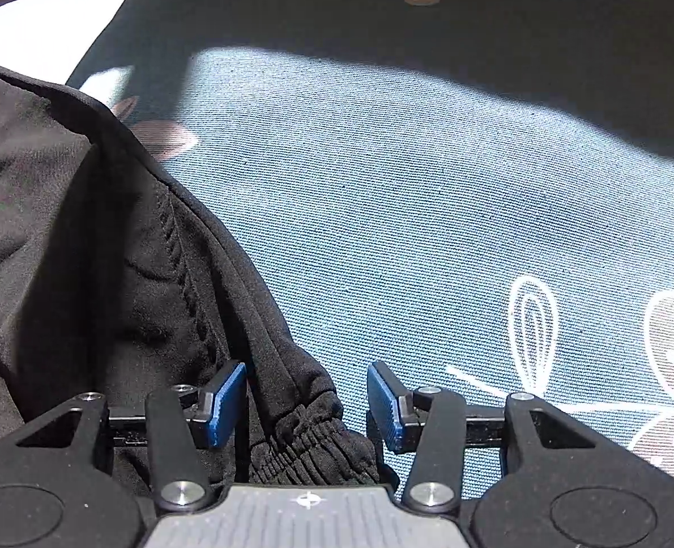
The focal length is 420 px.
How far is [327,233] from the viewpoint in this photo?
7.88 inches

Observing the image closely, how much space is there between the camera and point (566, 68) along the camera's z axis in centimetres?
21.5

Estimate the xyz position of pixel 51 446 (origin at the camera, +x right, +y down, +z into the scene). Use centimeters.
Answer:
(-5.5, 3.4, 6.4)

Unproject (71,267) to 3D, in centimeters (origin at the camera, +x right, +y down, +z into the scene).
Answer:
(-12.3, -0.3, 17.0)

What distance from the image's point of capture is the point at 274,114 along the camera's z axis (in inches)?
8.98

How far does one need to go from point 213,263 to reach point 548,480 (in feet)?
0.466

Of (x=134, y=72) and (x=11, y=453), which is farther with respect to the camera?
(x=134, y=72)

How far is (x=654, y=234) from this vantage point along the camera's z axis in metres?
0.177

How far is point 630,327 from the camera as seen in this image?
0.165m

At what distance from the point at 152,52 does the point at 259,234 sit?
190 mm

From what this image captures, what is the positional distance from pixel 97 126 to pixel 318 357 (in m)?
0.179

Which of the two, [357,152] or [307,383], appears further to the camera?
[357,152]

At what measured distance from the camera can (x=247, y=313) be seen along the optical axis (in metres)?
0.156

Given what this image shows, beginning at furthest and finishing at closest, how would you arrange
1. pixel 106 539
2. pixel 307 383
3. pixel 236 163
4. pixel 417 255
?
pixel 236 163
pixel 417 255
pixel 307 383
pixel 106 539

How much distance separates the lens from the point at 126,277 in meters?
0.168

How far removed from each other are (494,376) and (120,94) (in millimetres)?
294

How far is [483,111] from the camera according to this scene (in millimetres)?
211

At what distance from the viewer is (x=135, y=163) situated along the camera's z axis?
19.1cm

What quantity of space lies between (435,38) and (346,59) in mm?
59

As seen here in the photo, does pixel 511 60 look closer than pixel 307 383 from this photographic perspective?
No

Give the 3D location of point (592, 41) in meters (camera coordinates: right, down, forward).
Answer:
(0.179, -0.158, 0.221)

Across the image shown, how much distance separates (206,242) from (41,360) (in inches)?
3.66

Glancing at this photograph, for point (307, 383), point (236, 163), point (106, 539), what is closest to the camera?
point (106, 539)
